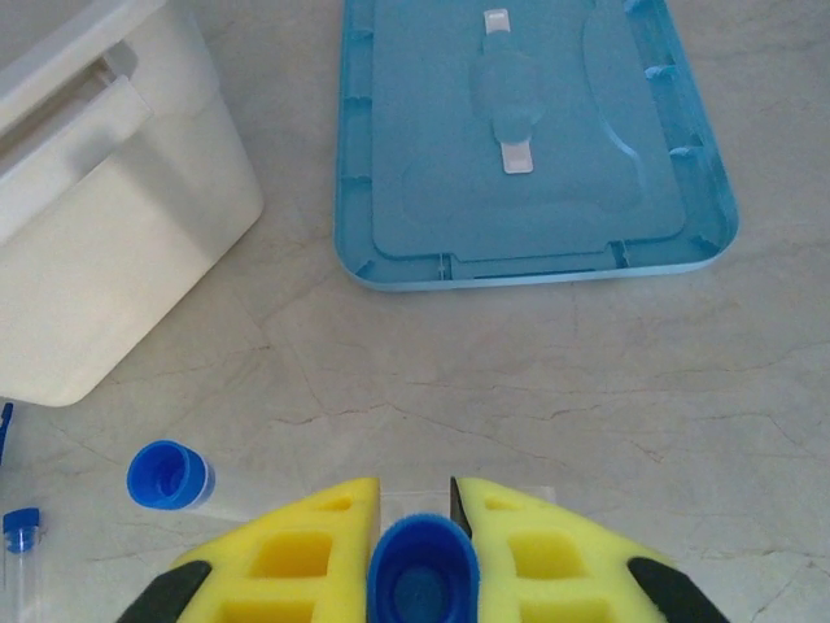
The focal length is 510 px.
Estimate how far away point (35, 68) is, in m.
0.175
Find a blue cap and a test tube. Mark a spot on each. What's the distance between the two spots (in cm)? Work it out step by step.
Blue cap: at (169, 474), depth ≈ 12.2 cm
Test tube: at (21, 525), depth ≈ 27.0 cm
Difference in the image plane ≈ 16.7 cm
Depth difference = 27.0 - 12.2 = 14.8 cm
Straight-line distance = sqrt(difference in the image plane^2 + depth difference^2) = sqrt(16.7^2 + 14.8^2) = 22.3 cm
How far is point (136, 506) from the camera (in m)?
0.279
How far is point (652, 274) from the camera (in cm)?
29.9
